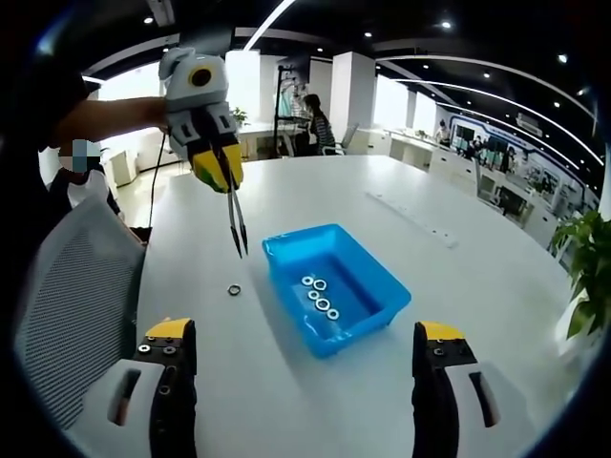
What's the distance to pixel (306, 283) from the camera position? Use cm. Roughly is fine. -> About 27 centimeters.
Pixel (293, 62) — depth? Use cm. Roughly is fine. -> About 143 centimeters.
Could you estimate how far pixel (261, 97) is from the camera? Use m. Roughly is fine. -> About 3.35 meters.
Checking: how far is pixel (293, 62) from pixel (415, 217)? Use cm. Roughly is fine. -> About 193 centimeters.
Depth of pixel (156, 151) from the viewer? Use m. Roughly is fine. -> About 3.10 meters.
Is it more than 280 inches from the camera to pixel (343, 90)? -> No.
